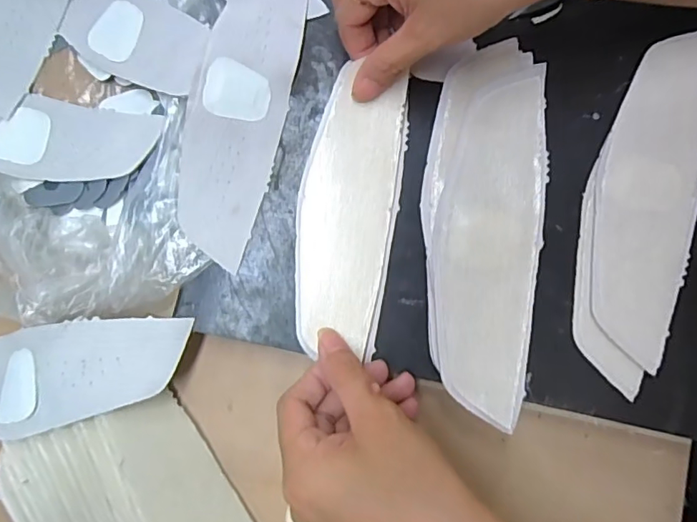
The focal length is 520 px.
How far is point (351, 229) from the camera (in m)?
0.289
